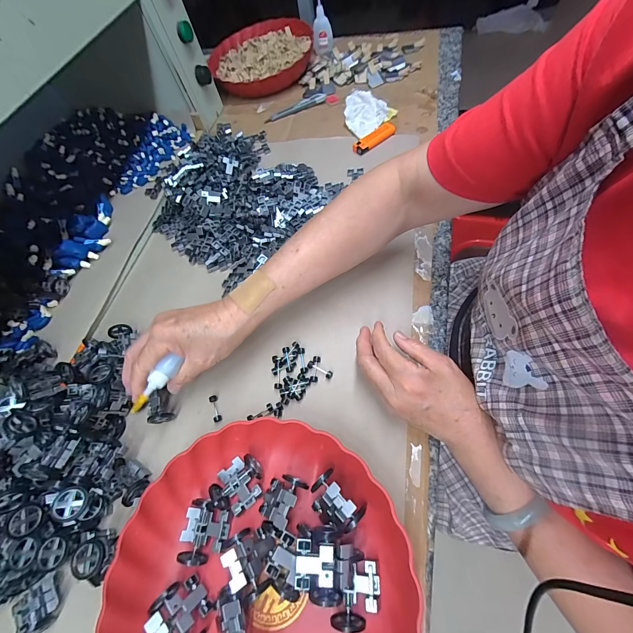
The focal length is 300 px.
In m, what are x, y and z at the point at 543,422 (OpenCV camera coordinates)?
(0.160, 0.074, 0.209)

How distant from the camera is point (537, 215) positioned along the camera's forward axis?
0.227 m

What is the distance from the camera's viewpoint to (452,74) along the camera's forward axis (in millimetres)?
600

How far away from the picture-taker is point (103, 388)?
0.327 m

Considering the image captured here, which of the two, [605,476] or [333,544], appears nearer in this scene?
[605,476]

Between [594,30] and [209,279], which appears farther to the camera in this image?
[209,279]

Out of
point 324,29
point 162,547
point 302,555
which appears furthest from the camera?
point 324,29

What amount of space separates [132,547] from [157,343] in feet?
0.587

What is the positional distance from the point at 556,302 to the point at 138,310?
0.487 metres

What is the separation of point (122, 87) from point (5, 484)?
2.136 feet

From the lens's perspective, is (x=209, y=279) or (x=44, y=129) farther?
(x=44, y=129)

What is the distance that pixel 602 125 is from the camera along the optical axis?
0.176 metres

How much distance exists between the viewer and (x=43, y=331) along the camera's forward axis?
1.381ft

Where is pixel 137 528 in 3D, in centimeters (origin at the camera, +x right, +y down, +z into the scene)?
(-16.0, 18.9, 26.6)

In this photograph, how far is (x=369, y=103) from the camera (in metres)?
0.537

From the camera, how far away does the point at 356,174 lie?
0.489 metres

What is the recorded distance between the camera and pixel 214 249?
0.453 m

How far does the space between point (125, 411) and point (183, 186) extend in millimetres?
358

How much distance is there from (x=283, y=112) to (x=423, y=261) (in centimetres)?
44.9

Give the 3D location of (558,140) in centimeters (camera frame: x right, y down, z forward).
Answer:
(16.5, -12.1, 20.3)

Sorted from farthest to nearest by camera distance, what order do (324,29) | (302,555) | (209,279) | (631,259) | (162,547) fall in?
(324,29) > (209,279) > (162,547) > (302,555) > (631,259)

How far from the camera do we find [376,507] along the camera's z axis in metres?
0.268

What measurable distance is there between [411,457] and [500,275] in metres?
0.192
